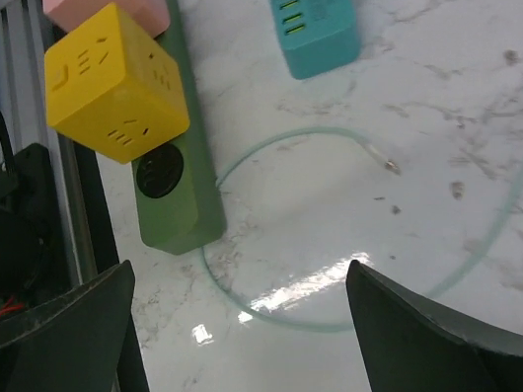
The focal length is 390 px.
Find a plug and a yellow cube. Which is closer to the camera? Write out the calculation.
Plug: pixel (315, 13), depth ≈ 24.1 cm
Yellow cube: pixel (114, 94), depth ≈ 20.3 cm
Comparison: 20.3 < 24.1
Closer to the camera: yellow cube
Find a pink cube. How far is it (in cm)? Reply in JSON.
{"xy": [71, 3], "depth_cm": 23.8}
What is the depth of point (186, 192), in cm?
23.7
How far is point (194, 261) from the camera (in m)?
0.258
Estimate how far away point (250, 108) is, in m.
0.277
